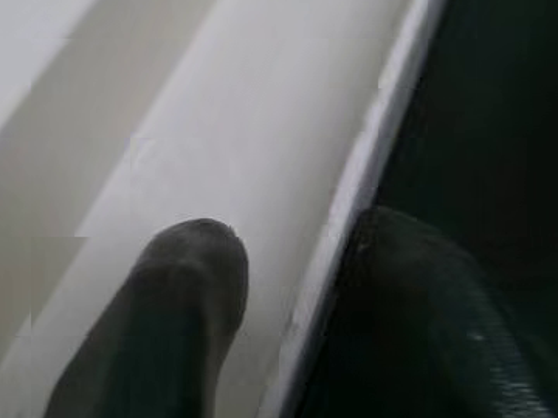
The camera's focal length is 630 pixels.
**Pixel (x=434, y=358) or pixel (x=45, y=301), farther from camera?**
Pixel (x=45, y=301).

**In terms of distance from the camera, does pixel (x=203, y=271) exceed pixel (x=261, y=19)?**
Nope.

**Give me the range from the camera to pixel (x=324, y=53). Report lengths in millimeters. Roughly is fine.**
173 mm.

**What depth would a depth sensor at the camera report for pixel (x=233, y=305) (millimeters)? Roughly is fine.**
82 mm.

